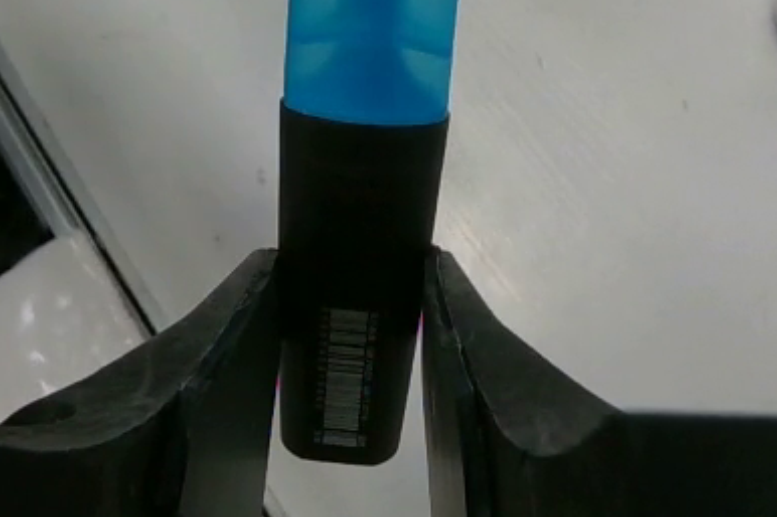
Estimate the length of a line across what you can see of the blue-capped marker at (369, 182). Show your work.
Real span ≈ 2.6 cm
Edges: (280, 176), (436, 187)
Apparent span = sqrt((436 - 280)^2 + (187 - 176)^2) = 156 px
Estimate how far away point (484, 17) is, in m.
0.433
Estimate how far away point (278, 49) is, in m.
0.445
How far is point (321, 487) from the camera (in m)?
0.374
